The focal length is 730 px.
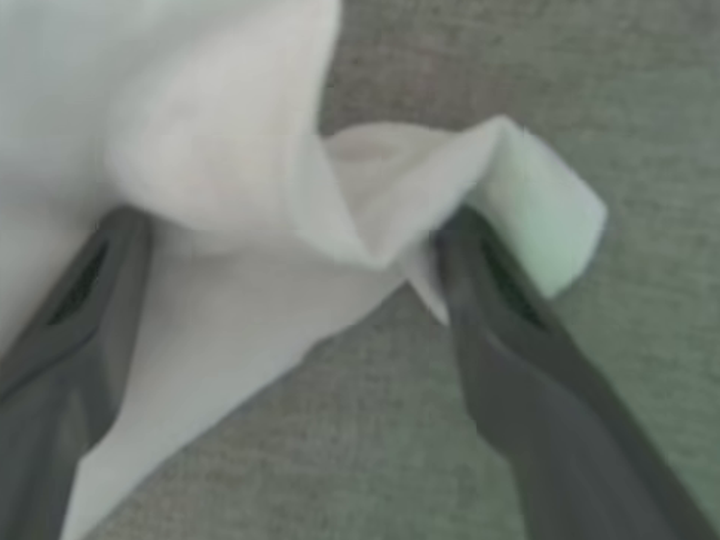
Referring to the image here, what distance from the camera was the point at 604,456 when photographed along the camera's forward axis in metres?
0.073

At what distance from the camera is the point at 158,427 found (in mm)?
106

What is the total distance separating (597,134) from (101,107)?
2.46 inches

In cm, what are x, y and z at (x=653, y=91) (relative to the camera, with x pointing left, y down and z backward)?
(-3.5, -2.2, -9.0)

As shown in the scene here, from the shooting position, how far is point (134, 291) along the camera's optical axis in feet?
0.300

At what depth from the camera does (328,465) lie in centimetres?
11.2

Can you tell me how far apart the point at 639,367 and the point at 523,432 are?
3.1cm

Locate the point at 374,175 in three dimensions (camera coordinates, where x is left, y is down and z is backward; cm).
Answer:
(-0.2, -1.2, -9.2)

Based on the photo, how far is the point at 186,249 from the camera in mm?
98

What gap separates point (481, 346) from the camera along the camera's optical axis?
0.277 ft

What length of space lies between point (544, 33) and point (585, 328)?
40 millimetres

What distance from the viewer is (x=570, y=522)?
71 millimetres

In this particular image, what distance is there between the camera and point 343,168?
0.300 ft

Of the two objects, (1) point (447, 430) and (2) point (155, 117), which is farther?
(1) point (447, 430)

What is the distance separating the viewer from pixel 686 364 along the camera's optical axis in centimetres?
10.3

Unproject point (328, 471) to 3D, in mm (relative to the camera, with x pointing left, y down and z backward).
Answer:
(5, 30, -113)

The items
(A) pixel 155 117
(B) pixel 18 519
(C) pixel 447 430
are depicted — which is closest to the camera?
(B) pixel 18 519

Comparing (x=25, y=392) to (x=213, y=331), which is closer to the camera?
(x=25, y=392)

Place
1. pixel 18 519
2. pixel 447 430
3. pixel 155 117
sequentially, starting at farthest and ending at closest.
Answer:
1. pixel 447 430
2. pixel 155 117
3. pixel 18 519

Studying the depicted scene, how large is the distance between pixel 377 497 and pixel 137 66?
72 mm

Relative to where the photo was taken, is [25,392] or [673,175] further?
[673,175]

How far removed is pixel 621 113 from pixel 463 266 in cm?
2.7
